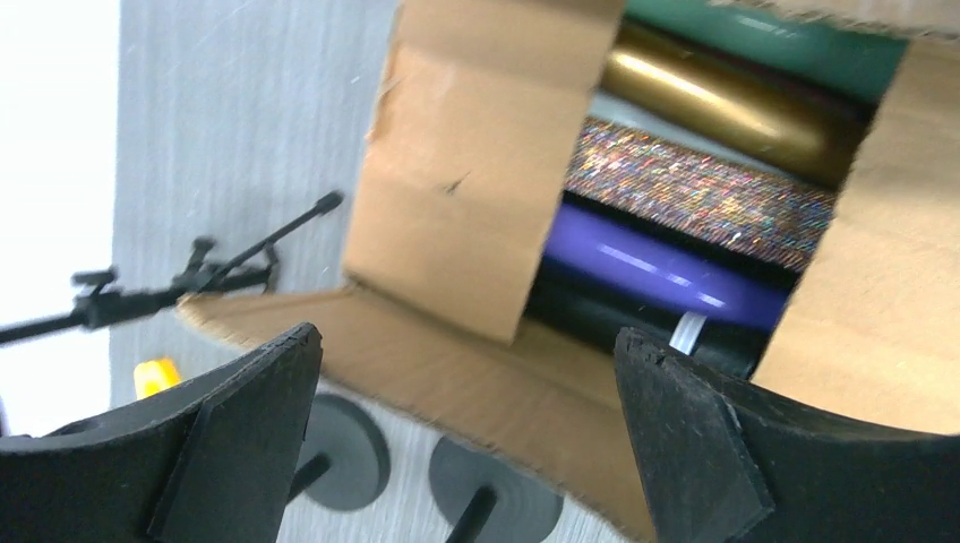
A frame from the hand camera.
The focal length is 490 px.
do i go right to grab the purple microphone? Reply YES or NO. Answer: YES
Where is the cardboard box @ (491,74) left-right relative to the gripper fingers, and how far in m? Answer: right by 0.008
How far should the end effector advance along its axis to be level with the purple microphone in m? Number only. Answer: 0.078
